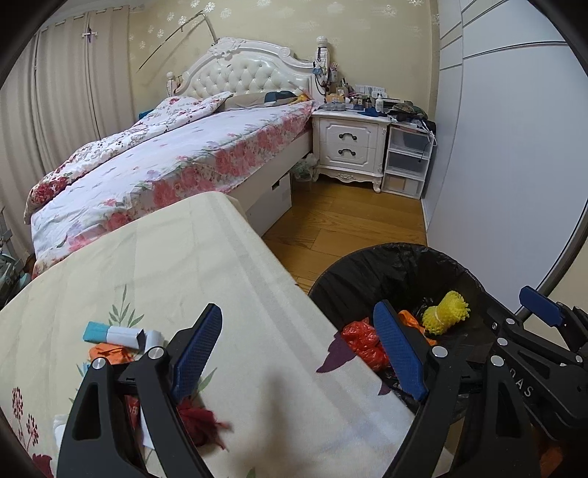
Query: Depth estimate for point (353, 339), please.
Result: 10.6 in
Query: I want to know how far point (151, 195) is from the camera.
Result: 19.6 in
Query: Determine whether point (210, 125) is positioned at a distance of less than 20 in from the camera.
Result: no
Query: Does the camera see point (422, 267) from a shorter distance than point (315, 143)?
Result: yes
